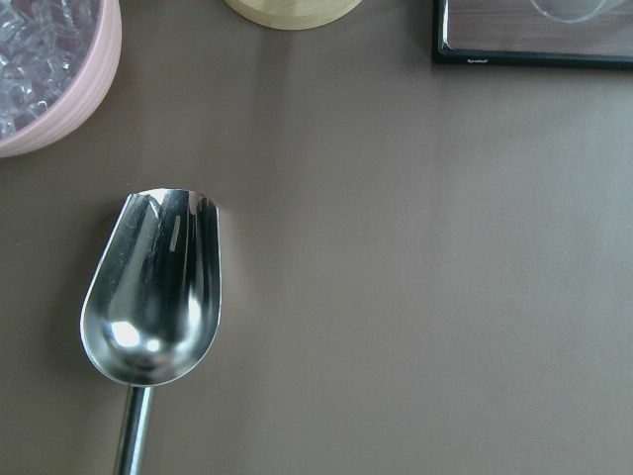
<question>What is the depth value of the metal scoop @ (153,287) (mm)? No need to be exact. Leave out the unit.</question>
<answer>347</answer>
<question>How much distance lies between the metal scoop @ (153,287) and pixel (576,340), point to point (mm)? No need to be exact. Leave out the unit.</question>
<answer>337</answer>
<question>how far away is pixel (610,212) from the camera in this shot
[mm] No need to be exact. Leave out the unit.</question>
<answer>373</answer>
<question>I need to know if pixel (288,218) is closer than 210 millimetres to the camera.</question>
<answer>Nope.</answer>
